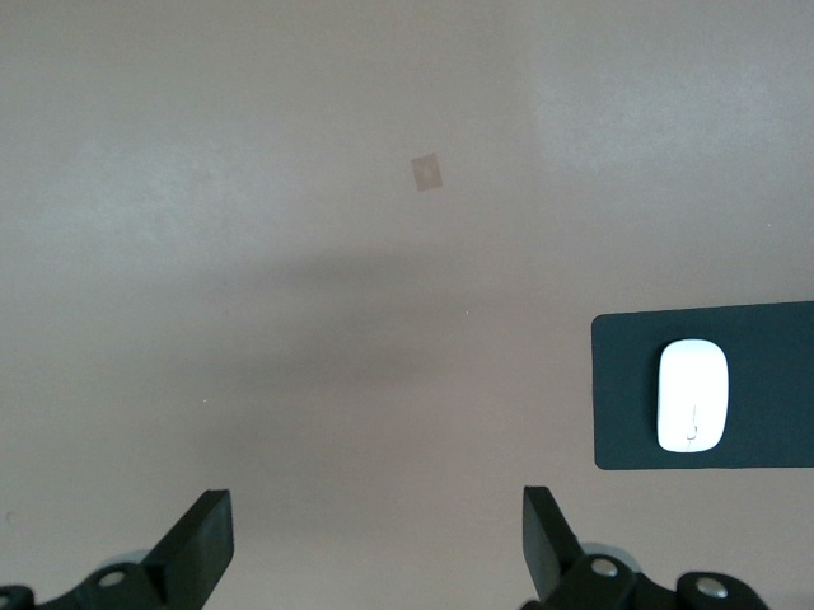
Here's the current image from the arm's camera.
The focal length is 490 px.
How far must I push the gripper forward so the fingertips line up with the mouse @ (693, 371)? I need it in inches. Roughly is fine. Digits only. 11
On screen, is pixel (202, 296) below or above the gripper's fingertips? above
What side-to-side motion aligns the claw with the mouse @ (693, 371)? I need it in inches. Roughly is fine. right by 11
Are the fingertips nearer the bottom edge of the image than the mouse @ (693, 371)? yes
